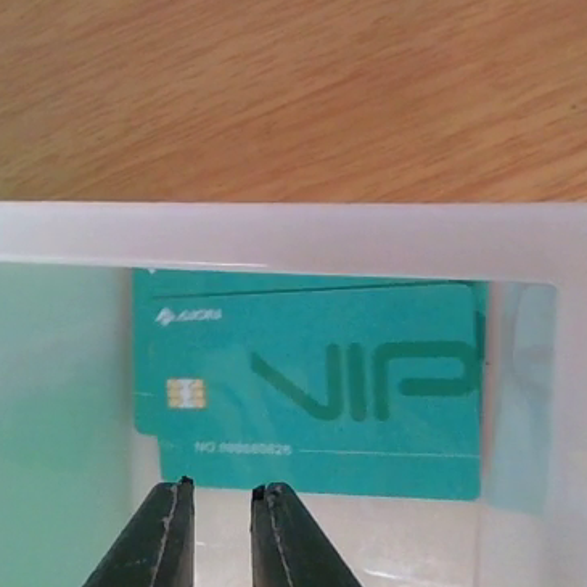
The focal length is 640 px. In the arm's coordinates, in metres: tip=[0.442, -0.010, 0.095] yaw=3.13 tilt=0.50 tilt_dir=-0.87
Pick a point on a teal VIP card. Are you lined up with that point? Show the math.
Teal VIP card: at (327, 385)
Going straight down, the gripper lands at: (319, 399)
Offset right in the image ≈ 0.002 m
Offset up in the image ≈ 0.004 m
Image right, in the arm's axes = (cos(yaw), sin(yaw)) = (cos(3.13), sin(3.13)) = (-1.000, 0.012)
Image up, in the arm's axes = (-sin(yaw), cos(yaw)) = (-0.012, -1.000)
Move = offset right * image right + offset up * image up = 0.002 * (-1.000, 0.012) + 0.004 * (-0.012, -1.000) = (-0.002, -0.004) m
Target = tip + move = (0.442, -0.010) + (-0.002, -0.004) = (0.440, -0.014) m
Distance to move = sqrt((-0.002)^2 + (-0.004)^2) = 0.004 m
Lined up (within 0.02 m)? 0.004 < 0.02, so yes
